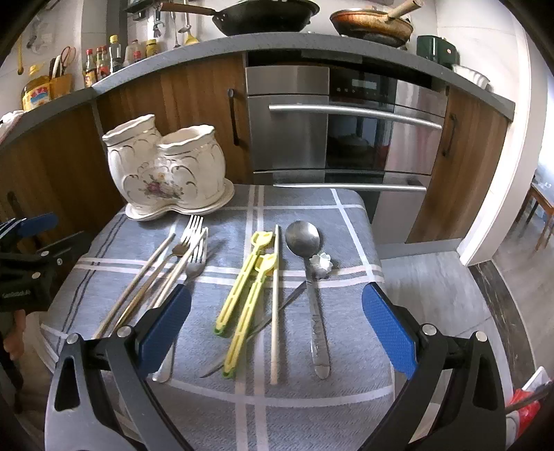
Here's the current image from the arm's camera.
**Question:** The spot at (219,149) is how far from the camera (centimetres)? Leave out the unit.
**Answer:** 26.7

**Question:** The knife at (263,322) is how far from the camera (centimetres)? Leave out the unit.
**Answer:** 17.8

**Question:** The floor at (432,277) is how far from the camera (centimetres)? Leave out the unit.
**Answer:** 75.1

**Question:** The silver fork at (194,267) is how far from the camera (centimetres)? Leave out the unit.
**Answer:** 23.2

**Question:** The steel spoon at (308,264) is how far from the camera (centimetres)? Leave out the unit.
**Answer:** 22.8

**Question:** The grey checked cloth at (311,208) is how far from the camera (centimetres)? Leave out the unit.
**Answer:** 30.6

